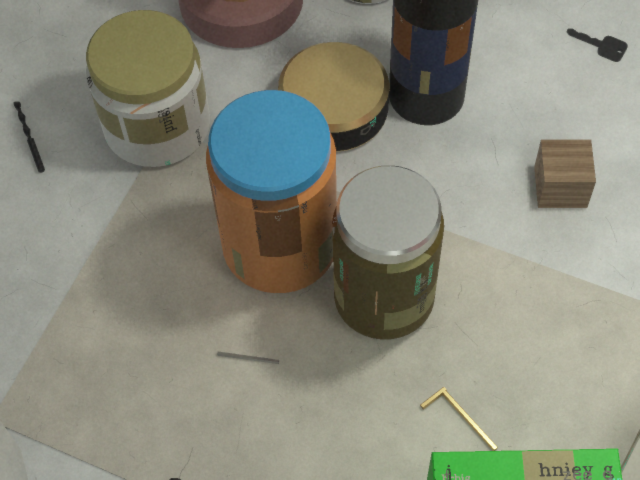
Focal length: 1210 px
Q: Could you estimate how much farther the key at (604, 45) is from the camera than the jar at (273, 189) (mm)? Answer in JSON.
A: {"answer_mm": 222}
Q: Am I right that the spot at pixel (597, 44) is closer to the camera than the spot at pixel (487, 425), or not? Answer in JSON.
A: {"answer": false}
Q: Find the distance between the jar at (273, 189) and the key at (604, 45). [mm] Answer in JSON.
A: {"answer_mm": 362}
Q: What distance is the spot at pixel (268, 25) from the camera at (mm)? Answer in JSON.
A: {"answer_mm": 960}
